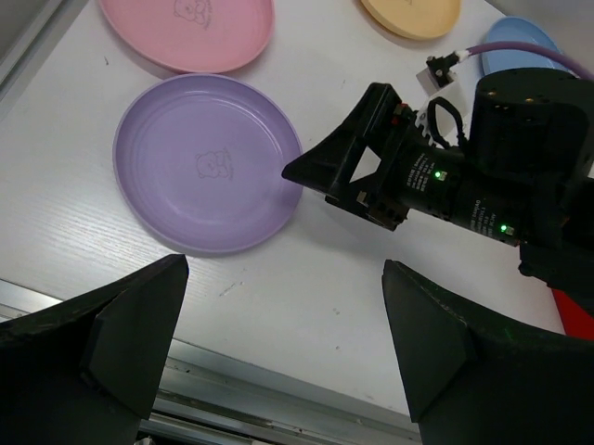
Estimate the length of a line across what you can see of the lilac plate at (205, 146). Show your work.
Physical span ≈ 19.4 cm
Edge pixels: (207, 75), (207, 252)
Span in the image = 252 - 75 = 177 px
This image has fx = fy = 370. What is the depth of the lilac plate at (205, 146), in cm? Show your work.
Distance = focal length · physical span / span in the image = 370 · 19.4 / 177 = 40.6 cm
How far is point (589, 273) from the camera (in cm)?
21.1
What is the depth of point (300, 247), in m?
0.419
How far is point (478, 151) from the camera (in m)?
0.236
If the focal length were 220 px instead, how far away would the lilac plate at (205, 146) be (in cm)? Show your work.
Distance = focal length · physical span / span in the image = 220 · 19.4 / 177 = 24.1 cm
